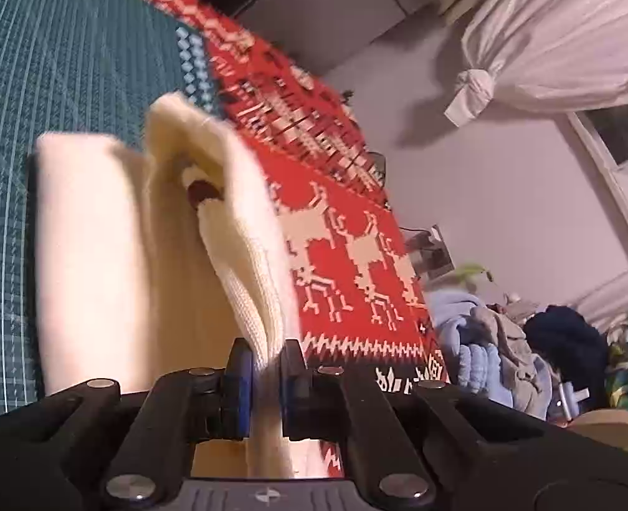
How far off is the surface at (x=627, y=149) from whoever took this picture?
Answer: about 52.0 in
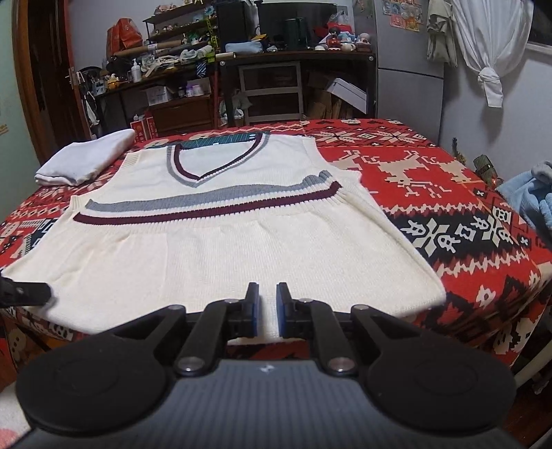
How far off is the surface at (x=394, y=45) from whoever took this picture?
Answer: about 44.9 in
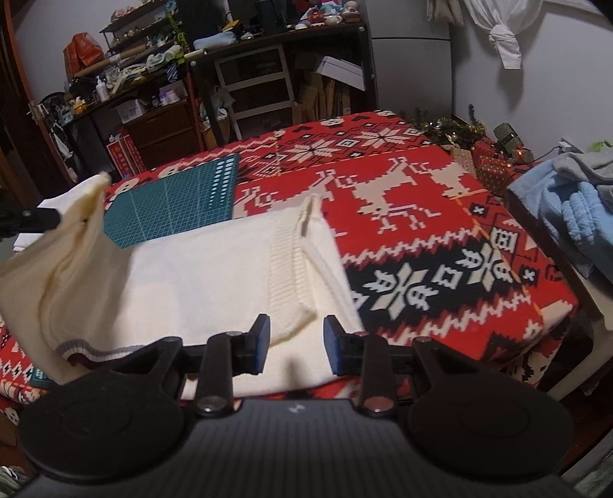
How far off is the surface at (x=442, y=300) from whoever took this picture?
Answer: about 8.8 in
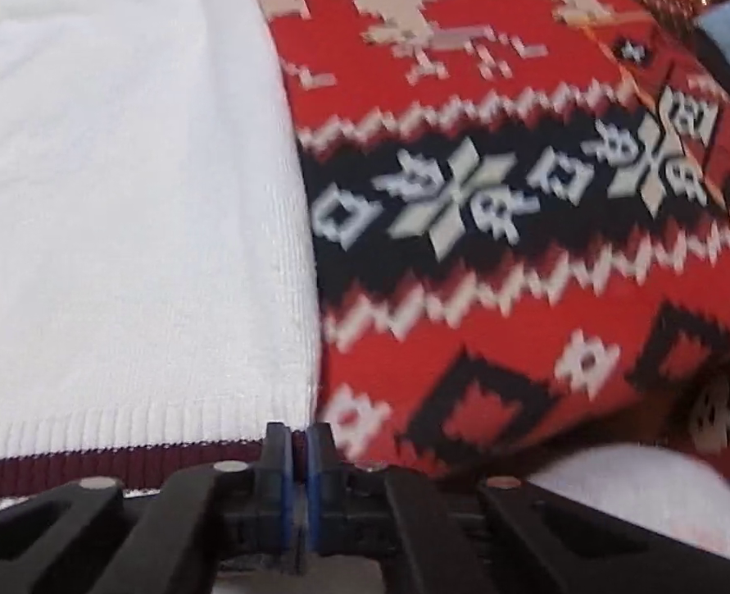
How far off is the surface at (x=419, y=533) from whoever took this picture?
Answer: about 2.9 in
